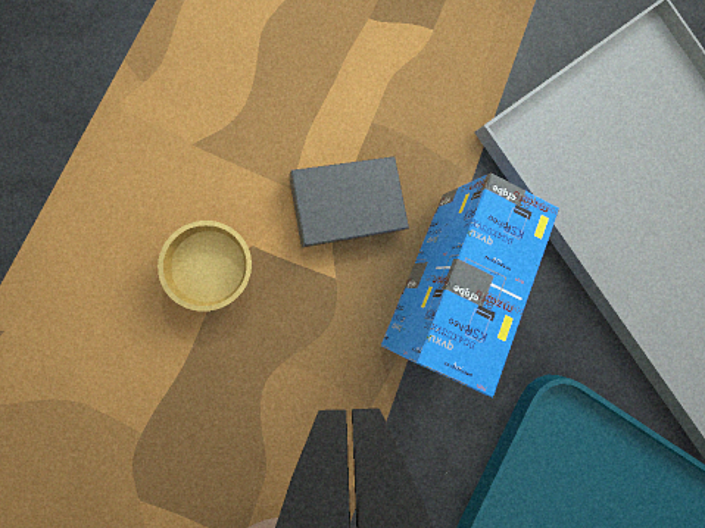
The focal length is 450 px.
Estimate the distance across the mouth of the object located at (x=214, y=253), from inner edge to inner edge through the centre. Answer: 2 inches
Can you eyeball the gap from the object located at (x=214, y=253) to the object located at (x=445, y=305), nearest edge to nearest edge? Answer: 4 inches
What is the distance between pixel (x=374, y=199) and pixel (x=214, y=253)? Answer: 4 inches
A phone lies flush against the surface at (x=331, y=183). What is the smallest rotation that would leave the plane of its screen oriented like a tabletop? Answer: 0 deg
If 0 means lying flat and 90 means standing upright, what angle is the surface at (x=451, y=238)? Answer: 90 deg
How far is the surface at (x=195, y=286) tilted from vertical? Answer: 90 deg
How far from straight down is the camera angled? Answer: 13 deg
